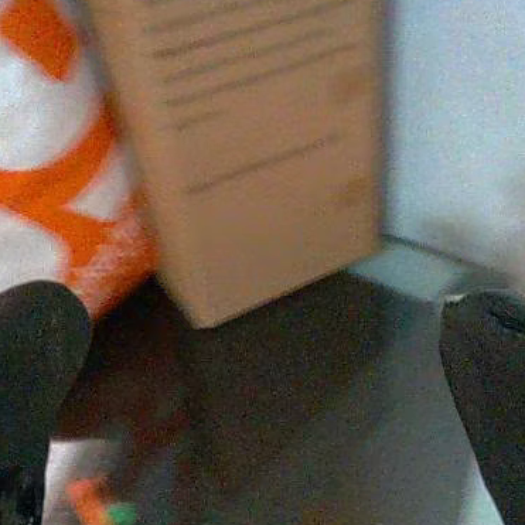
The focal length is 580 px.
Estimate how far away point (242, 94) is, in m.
0.356
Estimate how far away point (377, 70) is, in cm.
39.3
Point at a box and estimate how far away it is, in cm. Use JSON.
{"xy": [242, 40], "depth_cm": 33.7}
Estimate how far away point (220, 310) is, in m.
0.450
